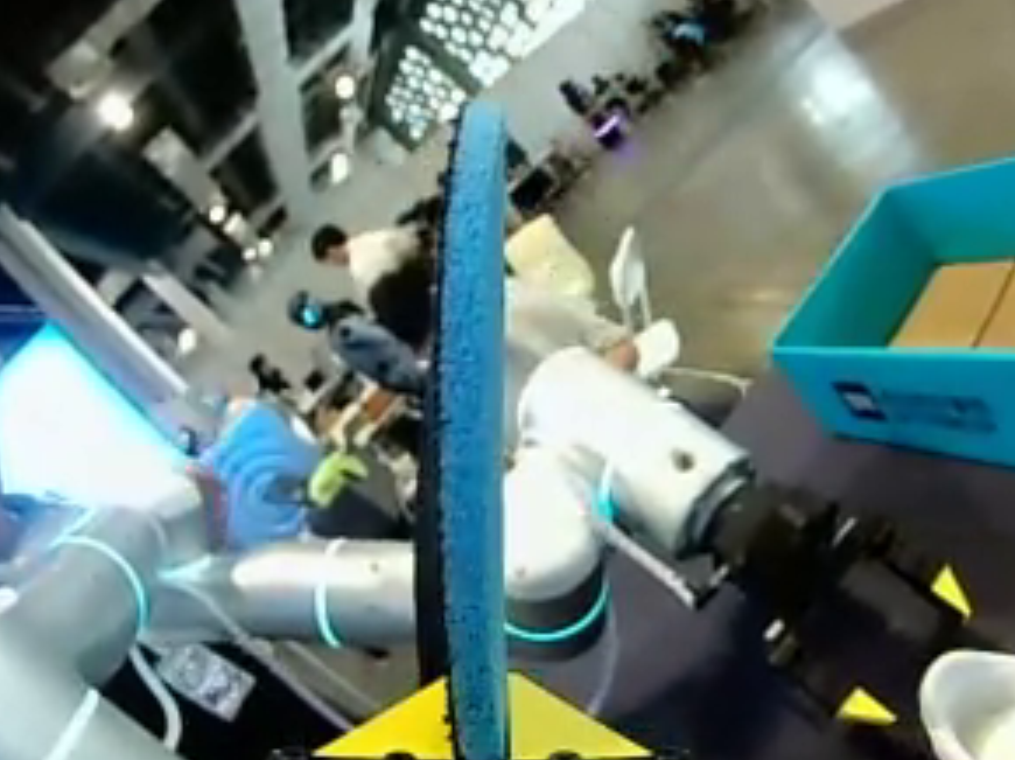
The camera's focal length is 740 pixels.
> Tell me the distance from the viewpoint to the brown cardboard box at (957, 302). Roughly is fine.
75 cm.
